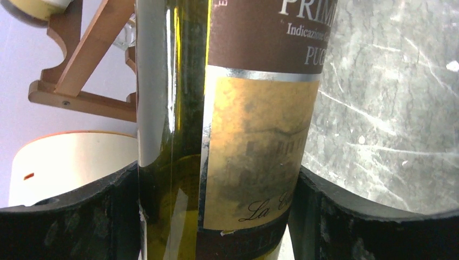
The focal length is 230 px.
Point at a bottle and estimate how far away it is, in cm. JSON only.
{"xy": [230, 59], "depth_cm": 6.6}
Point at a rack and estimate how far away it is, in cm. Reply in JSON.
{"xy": [54, 91], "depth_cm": 27.2}
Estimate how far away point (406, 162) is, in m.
0.237
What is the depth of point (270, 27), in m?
0.064
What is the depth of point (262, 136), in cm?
7.4
